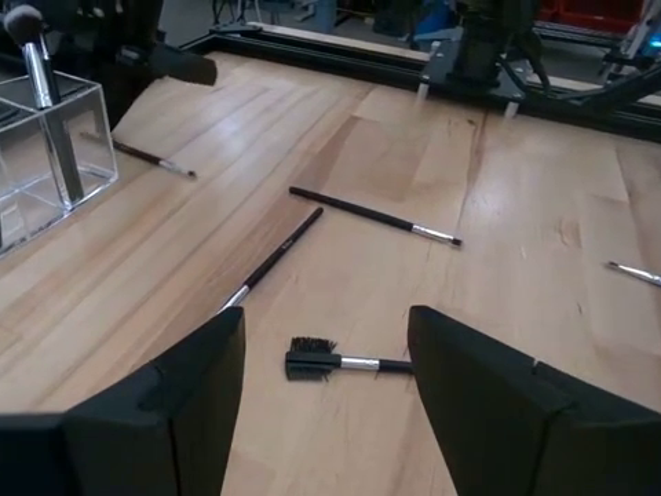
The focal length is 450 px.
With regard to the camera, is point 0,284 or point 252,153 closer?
point 0,284

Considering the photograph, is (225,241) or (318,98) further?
(318,98)

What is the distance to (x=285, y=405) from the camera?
0.726 ft

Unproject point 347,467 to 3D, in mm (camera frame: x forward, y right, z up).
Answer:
(202, 7, -99)

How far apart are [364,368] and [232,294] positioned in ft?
0.303

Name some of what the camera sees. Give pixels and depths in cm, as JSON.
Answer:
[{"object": "short comb-tipped brush", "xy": [344, 361], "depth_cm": 24.3}]

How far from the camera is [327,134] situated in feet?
1.519

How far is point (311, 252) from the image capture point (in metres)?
0.314

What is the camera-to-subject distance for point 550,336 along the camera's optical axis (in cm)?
28.1

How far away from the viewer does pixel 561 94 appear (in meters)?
0.560

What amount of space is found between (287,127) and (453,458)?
0.418 metres

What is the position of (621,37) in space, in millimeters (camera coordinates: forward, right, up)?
(3578, 2195, 1591)

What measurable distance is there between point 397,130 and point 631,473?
46.7 centimetres

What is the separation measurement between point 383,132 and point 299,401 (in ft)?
1.089

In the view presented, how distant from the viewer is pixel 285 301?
0.905ft

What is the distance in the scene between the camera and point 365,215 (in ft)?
1.167

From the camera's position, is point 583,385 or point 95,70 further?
point 95,70

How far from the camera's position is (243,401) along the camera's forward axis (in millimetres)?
219
